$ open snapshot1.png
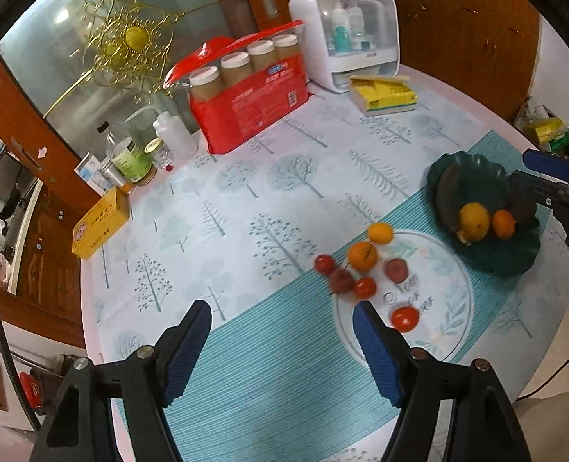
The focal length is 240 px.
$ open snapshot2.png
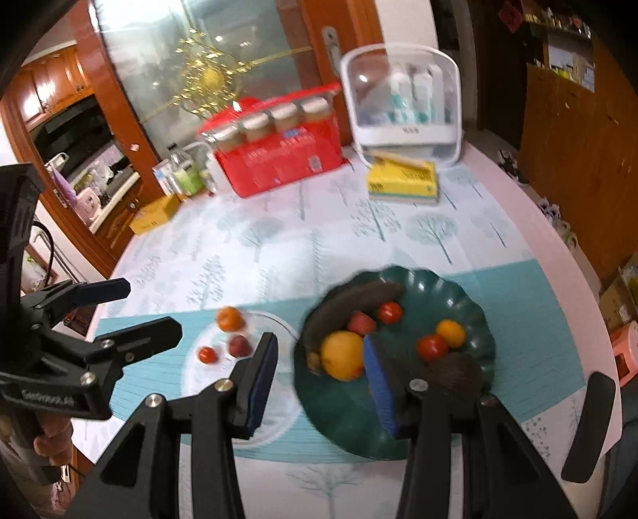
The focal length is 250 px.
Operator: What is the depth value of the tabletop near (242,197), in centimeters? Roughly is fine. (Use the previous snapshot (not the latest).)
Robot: 42 cm
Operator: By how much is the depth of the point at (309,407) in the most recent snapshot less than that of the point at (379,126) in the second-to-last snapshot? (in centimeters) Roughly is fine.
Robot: 21 cm
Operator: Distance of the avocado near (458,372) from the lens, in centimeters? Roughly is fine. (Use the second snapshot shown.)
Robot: 19 cm
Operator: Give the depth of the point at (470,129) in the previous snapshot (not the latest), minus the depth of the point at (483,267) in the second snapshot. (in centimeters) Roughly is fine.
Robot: 9 cm
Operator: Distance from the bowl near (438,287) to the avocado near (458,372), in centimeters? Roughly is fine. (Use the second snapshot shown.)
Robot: 13 cm
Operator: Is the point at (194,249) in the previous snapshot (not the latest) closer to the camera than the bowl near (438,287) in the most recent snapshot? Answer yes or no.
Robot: no
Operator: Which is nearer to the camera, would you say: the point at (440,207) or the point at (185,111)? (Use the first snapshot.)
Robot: the point at (440,207)
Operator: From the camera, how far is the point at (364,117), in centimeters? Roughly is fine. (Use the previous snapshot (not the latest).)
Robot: 47 cm
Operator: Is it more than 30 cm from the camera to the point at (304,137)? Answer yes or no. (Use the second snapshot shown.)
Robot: yes
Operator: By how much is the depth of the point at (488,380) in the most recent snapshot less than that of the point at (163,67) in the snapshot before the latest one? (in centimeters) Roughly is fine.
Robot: 24 cm
